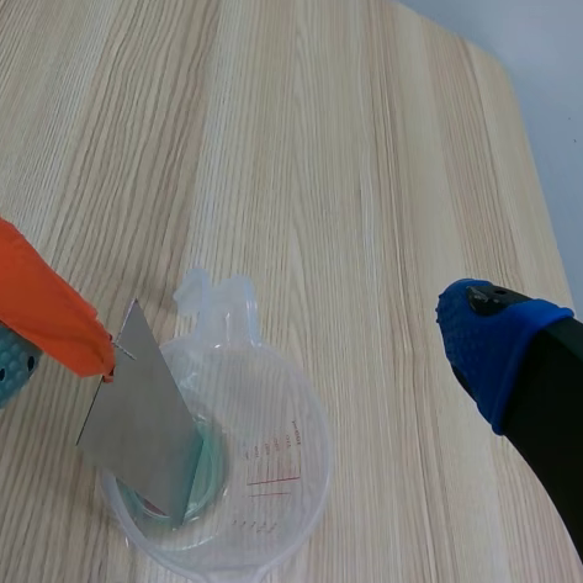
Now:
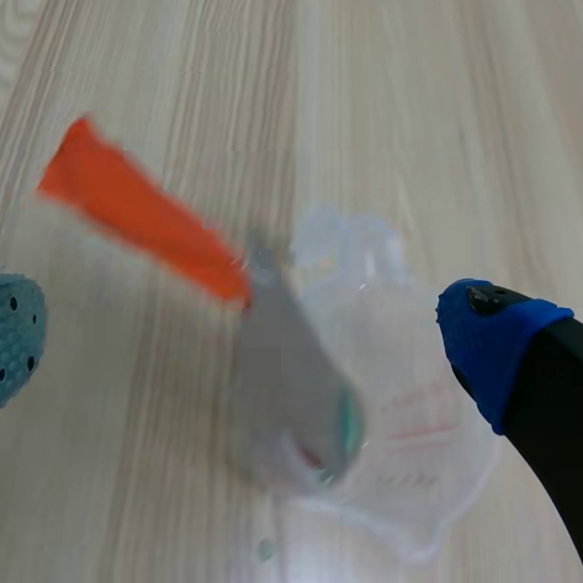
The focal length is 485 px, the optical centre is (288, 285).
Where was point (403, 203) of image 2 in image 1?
[291, 258]
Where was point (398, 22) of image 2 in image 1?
[308, 84]
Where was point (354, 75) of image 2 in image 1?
[258, 132]
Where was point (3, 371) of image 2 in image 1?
on the gripper
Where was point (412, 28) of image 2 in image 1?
[320, 91]
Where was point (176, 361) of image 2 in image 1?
[47, 406]
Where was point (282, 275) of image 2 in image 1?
[164, 324]
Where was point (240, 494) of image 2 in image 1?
[98, 537]
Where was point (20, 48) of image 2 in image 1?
out of view
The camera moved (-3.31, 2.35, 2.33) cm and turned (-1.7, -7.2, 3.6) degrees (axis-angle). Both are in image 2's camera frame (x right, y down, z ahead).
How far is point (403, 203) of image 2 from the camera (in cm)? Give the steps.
Same point in image 1: (291, 258)
Lens distortion: small
With the camera's turn undone = (291, 258) rotated by (1.7, 7.2, -3.6) degrees = (350, 241)
Shift in x = 350 - 403 = -53 px
Pixels from centre = 350 - 288 = 62 px
Depth = (focal length × move right - pixels from centre × move ahead) / shift = (485 × (-3.31) - 62 × 2.33) / (-53) = (-1605.35 - 144.46) / (-53) = -1749.81 / (-53) = 33.0 cm
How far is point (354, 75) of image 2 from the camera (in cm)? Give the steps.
Same point in image 1: (258, 132)
Lens distortion: small
With the camera's turn undone = (258, 132) rotated by (1.7, 7.2, -3.6) degrees = (309, 116)
Shift in x = 309 - 354 = -45 px
Pixels from centre = 309 - 288 = 21 px
Depth = (focal length × move right - pixels from centre × move ahead) / shift = (485 × (-3.31) - 21 × 2.33) / (-45) = (-1605.35 - 48.93) / (-45) = -1654.28 / (-45) = 36.8 cm
